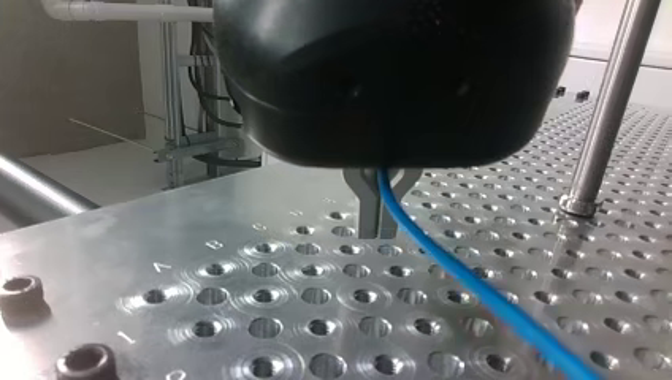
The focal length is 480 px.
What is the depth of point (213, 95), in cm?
191.2
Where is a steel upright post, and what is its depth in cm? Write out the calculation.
Pixel: (607, 111)
Opposite edges: (597, 101), (625, 110)
Apparent size = √((625 − 597)² + (110 − 101)²) = 29 px
Real size ≈ 1.2 cm
Depth = focal length × real size / apparent size = 480 × 1.2 / 29 = 19.9 cm
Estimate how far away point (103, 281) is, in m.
0.133
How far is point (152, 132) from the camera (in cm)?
245.8
